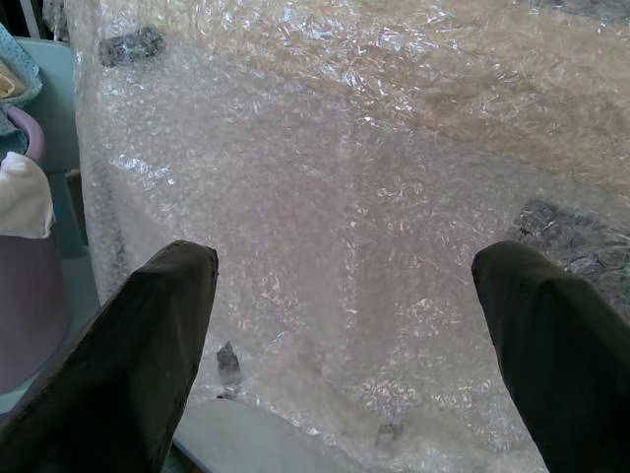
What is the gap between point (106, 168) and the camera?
0.991 ft

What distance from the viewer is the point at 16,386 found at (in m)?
0.572

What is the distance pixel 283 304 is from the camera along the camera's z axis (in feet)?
0.865

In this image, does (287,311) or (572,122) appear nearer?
(572,122)

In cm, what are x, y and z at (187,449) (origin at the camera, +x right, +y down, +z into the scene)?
(-21.9, 36.7, 68.0)

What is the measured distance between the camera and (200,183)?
0.846ft

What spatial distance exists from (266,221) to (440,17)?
14.1 centimetres

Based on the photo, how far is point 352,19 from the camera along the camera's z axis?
178 millimetres

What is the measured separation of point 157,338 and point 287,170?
168 mm

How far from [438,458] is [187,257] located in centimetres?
24.7

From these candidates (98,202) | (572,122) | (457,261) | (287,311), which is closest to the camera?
(572,122)

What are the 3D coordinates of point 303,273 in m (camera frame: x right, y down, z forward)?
(-0.008, 0.024, 0.247)

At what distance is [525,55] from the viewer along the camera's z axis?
15.9 cm

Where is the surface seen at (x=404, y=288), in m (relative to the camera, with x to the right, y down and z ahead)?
(0.048, 0.030, 0.220)

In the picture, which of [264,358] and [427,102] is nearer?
[427,102]

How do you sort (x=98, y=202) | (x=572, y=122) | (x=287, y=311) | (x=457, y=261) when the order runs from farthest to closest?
(x=98, y=202)
(x=287, y=311)
(x=457, y=261)
(x=572, y=122)

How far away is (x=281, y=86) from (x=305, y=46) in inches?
0.93

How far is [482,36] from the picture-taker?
16.2 centimetres

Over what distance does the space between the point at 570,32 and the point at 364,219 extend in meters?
0.117

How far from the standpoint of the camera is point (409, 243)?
208mm

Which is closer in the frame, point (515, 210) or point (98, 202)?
point (515, 210)

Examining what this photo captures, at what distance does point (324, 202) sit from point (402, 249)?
0.161 ft

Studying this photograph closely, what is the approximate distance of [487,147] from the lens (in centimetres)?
17.5
